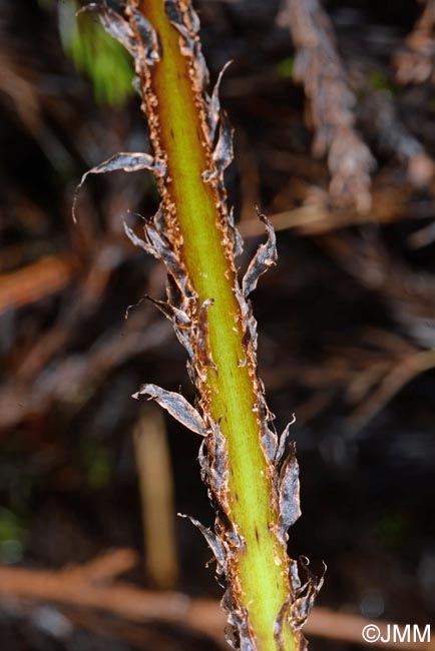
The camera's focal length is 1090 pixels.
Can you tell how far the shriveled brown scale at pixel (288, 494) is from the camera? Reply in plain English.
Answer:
That's 11.6 cm.
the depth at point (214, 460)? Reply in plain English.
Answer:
Roughly 11.5 cm.
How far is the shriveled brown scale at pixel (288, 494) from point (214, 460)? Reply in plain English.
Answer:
Just about 0.9 cm.
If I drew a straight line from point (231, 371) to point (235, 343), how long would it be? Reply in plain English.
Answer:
Approximately 0.3 cm.
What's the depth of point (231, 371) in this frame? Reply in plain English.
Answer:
About 11.6 cm from the camera.
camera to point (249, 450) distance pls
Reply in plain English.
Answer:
The camera is 11.6 cm from point (249, 450).
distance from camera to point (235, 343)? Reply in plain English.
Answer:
It's 11.7 cm away.
